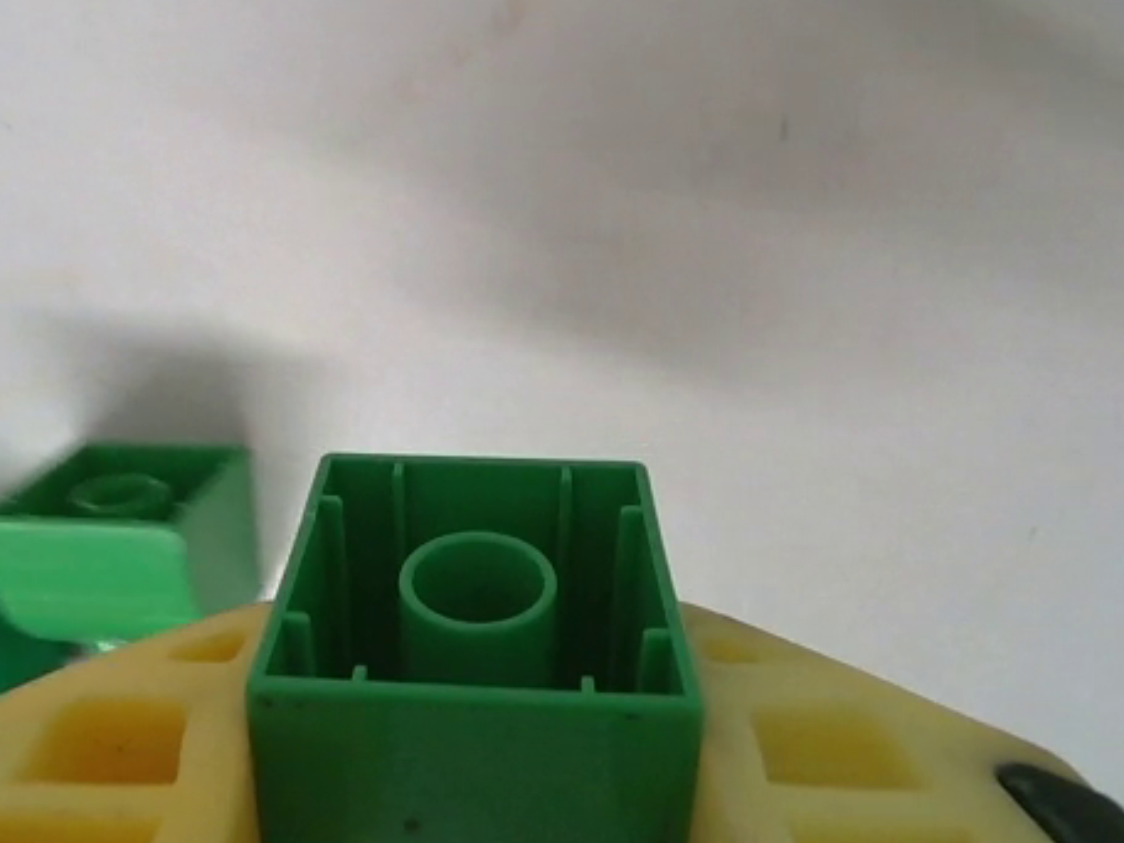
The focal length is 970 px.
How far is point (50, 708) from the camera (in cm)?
7.1
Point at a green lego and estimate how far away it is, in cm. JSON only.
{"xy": [476, 568], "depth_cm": 8.9}
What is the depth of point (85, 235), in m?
0.16
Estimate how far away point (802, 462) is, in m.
0.15
